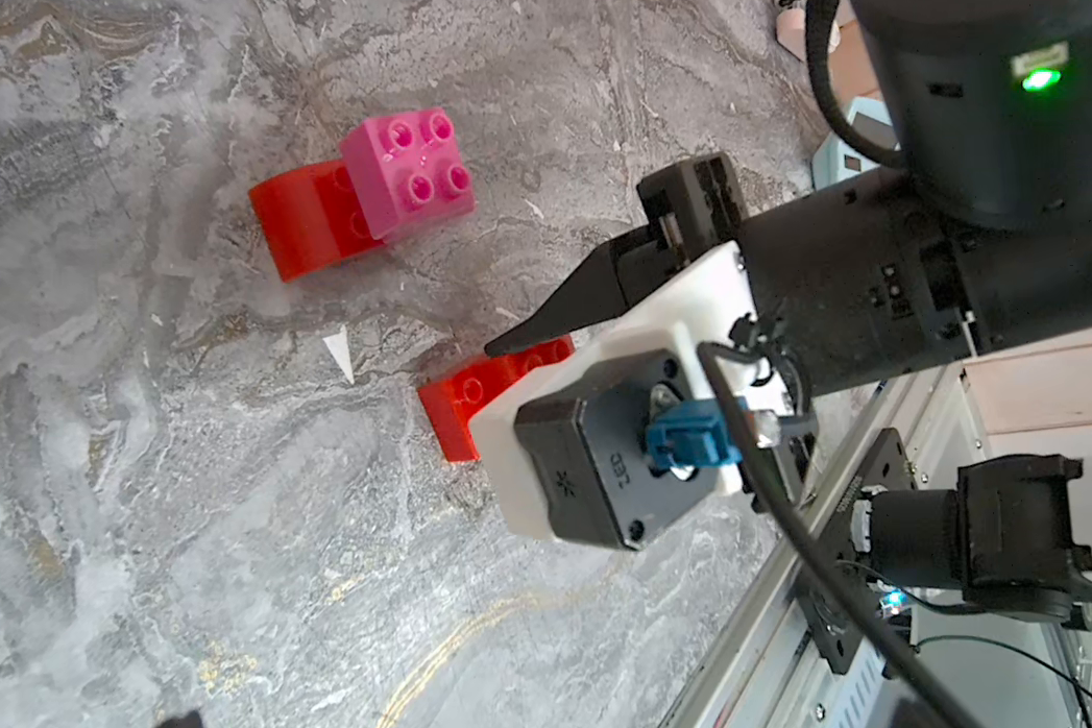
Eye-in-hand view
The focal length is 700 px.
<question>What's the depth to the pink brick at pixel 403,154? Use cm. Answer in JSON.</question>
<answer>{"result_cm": 22.0}</answer>
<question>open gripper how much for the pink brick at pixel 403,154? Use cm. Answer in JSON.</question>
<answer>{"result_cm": 3.7}</answer>
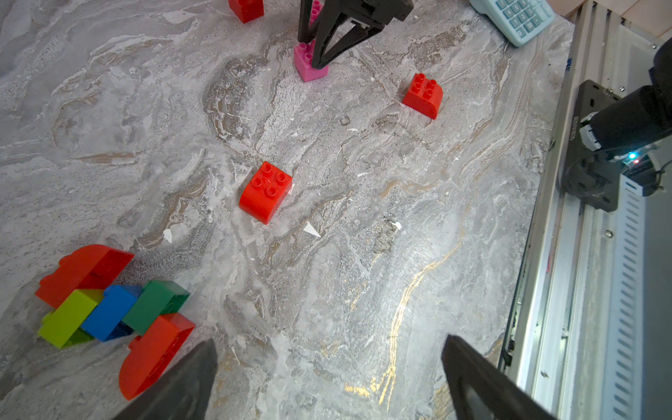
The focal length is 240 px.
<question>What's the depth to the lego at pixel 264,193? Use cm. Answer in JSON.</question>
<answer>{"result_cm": 21.9}</answer>
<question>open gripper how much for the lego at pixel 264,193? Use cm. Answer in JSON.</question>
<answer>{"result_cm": 3.3}</answer>
